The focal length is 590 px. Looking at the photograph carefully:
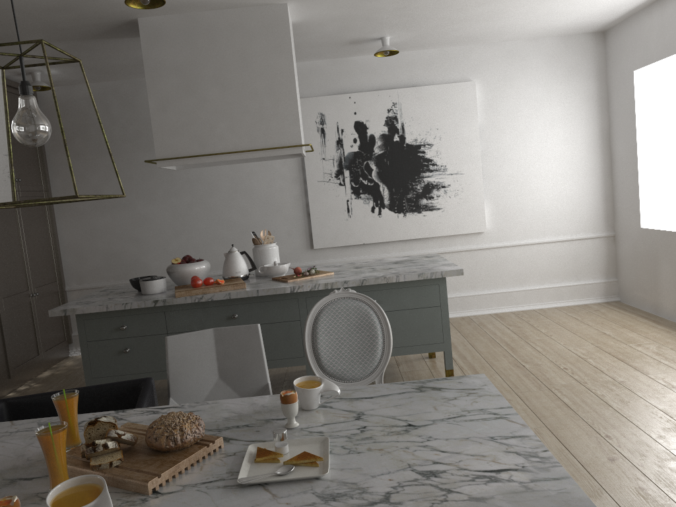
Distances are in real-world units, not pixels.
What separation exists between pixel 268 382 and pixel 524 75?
13.1 feet

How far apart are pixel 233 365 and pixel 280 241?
299 cm

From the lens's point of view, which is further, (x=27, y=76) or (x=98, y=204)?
(x=98, y=204)

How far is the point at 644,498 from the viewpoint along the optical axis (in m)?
2.15

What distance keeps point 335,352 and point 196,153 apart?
1813 millimetres

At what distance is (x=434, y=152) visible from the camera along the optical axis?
5137mm

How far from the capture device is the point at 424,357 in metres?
4.16

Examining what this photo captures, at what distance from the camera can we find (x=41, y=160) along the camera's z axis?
5101 mm

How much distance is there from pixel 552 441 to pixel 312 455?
167cm

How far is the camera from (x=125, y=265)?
5.25m

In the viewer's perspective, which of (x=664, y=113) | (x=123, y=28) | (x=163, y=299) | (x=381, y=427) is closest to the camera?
(x=381, y=427)

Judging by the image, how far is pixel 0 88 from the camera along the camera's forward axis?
1514mm

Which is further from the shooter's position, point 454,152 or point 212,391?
point 454,152

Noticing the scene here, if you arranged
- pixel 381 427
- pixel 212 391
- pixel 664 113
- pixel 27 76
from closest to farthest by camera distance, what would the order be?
pixel 381 427
pixel 212 391
pixel 27 76
pixel 664 113

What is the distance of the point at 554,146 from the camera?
518cm

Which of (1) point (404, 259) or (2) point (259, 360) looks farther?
(1) point (404, 259)

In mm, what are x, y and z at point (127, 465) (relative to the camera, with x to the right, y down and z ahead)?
(-515, 518, 1428)

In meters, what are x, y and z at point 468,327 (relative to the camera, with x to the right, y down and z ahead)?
(1.09, 0.61, 4.89)

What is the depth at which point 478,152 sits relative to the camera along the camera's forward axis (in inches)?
202

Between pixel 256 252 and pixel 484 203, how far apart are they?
234cm

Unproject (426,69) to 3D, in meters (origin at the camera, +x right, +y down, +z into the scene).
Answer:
(0.77, -1.60, 5.10)

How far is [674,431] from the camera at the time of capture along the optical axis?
8.68 ft

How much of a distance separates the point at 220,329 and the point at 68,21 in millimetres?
2299
